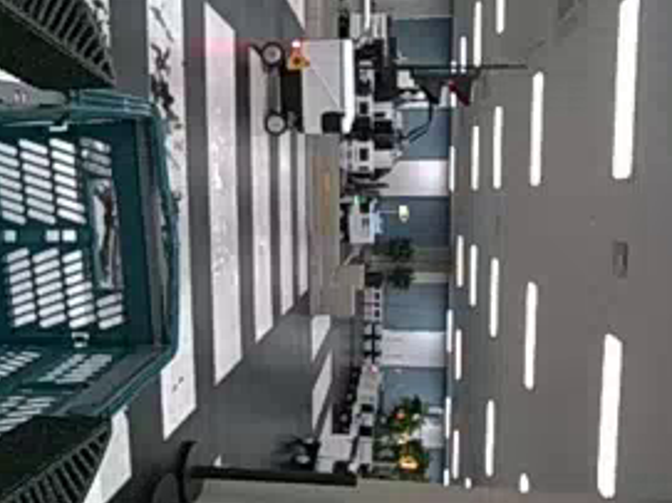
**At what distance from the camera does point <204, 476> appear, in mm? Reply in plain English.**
Point <204, 476> has a depth from the camera of 2787 mm.

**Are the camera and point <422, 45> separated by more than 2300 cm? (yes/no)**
No

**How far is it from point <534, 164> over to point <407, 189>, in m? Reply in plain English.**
The Euclidean distance from point <534, 164> to point <407, 189> measures 7.437 m.

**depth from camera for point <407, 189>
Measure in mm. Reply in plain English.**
Point <407, 189> lies at roughly 13729 mm from the camera.

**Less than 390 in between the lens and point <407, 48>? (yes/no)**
No

